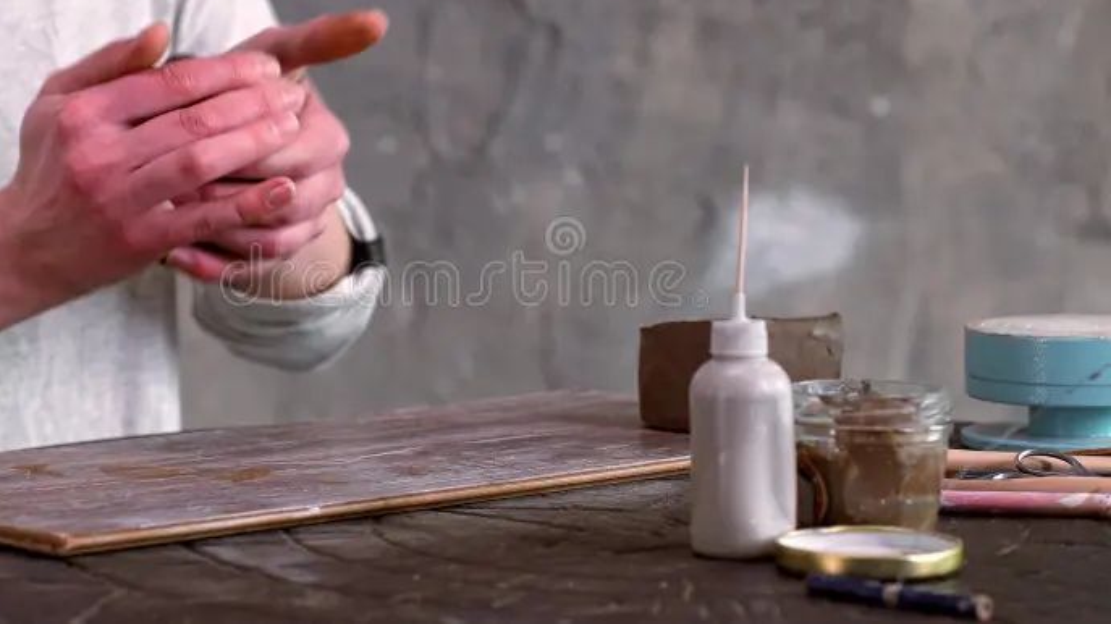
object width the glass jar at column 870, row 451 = 0.06 m.
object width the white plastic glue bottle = 0.04 m.
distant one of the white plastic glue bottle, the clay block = The clay block.
